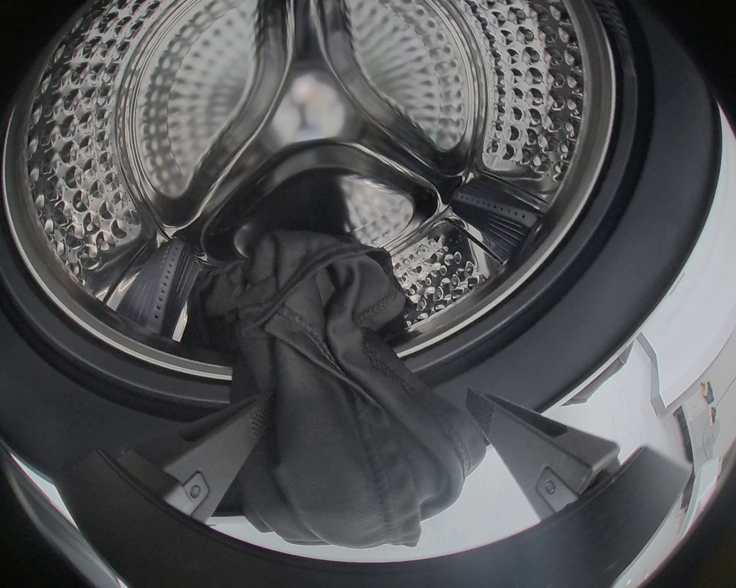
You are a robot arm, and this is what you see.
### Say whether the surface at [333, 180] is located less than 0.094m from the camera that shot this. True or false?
False.

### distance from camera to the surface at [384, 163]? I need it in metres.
0.23m, roughly.

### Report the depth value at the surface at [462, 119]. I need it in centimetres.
Roughly 22cm from the viewpoint.

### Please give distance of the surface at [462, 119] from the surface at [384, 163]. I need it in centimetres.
15cm or so.

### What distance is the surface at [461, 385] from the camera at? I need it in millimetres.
Maybe 119mm.

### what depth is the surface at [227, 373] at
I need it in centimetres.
Close to 10cm.

